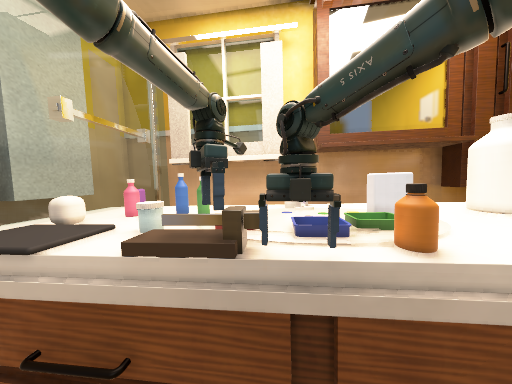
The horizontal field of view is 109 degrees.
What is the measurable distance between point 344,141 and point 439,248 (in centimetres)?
120.0

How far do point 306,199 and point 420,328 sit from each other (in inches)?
11.32

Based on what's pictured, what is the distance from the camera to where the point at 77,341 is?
0.38m

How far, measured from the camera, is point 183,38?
5.105 feet

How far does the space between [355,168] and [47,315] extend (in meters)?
1.85

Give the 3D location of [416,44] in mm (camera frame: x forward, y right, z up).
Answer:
(173, 153, 140)

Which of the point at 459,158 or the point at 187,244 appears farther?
the point at 459,158

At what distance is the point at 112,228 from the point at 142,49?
0.56m

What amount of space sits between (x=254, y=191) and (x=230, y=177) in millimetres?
265

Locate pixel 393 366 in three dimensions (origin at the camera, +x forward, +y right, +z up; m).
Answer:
(0.309, 0.234, -0.296)

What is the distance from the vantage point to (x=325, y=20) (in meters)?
1.37

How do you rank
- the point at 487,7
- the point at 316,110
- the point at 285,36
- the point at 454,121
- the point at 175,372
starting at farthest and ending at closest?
the point at 285,36 > the point at 454,121 > the point at 175,372 > the point at 316,110 > the point at 487,7

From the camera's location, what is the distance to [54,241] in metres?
0.44

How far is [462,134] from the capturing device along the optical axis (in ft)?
4.32

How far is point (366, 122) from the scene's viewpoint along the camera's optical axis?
55.06 inches

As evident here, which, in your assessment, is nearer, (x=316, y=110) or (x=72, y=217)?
(x=316, y=110)

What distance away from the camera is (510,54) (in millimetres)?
1224

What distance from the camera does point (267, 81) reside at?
152.1 cm

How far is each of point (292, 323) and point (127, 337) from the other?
0.33m

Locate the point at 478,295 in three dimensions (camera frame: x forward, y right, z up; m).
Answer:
(0.297, 0.362, -0.169)

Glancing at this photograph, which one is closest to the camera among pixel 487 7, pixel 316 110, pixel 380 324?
pixel 487 7

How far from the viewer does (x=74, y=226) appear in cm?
58.3
